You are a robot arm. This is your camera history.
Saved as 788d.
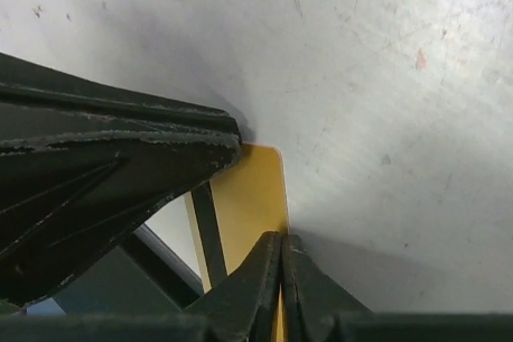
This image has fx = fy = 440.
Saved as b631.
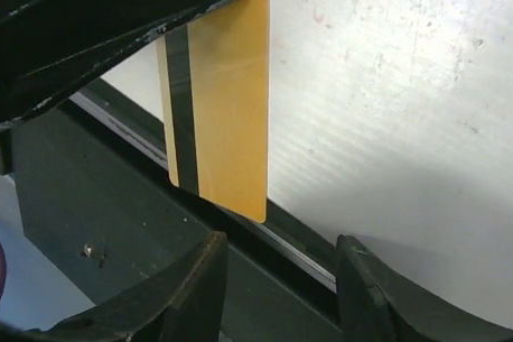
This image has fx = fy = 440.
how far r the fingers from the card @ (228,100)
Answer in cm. 5.4
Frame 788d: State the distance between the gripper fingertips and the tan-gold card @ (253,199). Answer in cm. 1.8
